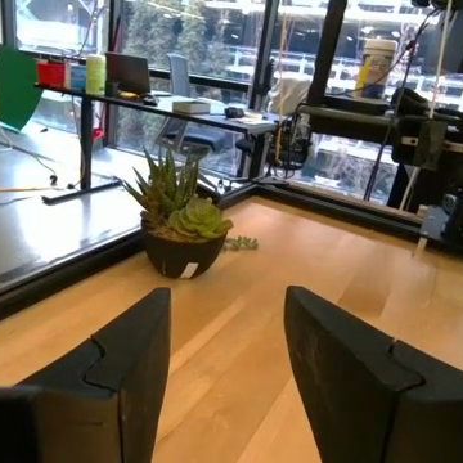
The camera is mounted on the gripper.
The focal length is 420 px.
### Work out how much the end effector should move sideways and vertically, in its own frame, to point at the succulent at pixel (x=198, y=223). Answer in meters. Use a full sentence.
In the gripper frame, pointing the fingers straight at the succulent at pixel (x=198, y=223) calls for a shift of 0.005 meters to the left and 0.091 meters down.

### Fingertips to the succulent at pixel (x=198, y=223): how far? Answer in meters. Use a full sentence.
The gap between the jaw tips and the succulent at pixel (x=198, y=223) is about 0.359 meters.

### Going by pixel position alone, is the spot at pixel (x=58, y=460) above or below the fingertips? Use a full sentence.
The spot at pixel (x=58, y=460) appears below the fingertips in the picture.

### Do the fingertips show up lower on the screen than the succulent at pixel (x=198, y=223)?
Yes.

